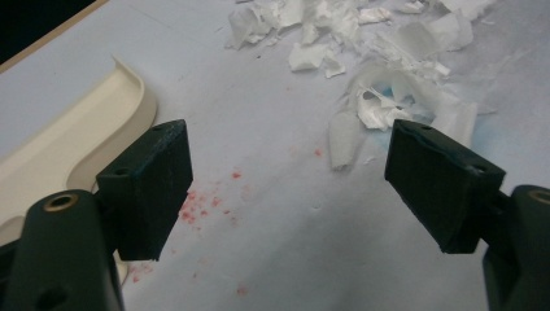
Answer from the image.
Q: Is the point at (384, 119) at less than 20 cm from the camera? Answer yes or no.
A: yes
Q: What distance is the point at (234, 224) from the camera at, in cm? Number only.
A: 13.9
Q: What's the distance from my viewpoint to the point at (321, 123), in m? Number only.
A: 0.158
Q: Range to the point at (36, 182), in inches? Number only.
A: 7.7
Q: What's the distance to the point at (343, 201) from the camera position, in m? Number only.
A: 0.131
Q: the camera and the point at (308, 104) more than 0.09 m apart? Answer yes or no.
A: yes
